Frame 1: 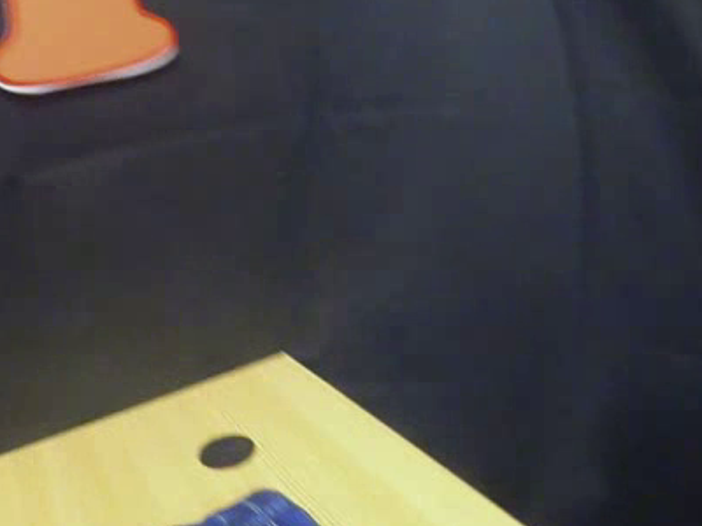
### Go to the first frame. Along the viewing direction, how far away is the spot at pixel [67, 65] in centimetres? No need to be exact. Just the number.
41

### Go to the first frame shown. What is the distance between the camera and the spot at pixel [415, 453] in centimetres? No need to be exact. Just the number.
47

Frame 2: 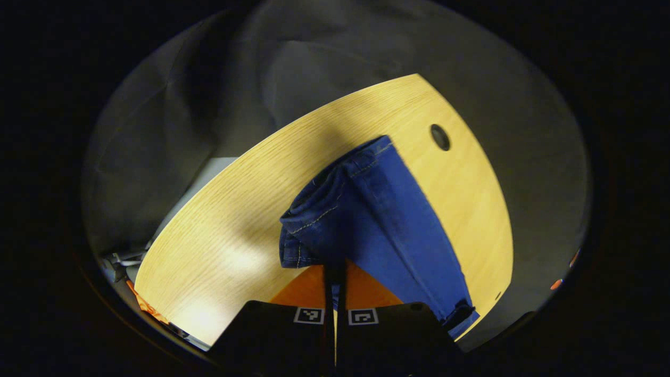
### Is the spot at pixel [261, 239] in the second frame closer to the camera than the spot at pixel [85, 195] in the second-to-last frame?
Yes.

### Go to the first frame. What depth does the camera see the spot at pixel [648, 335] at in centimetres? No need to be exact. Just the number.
58

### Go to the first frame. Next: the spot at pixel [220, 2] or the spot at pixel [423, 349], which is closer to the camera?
spot at pixel [220, 2]

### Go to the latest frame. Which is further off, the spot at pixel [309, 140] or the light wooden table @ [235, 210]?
spot at pixel [309, 140]

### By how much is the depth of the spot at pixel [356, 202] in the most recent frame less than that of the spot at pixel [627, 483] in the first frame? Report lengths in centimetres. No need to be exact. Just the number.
51

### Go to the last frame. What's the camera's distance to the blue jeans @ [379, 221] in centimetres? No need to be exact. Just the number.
18

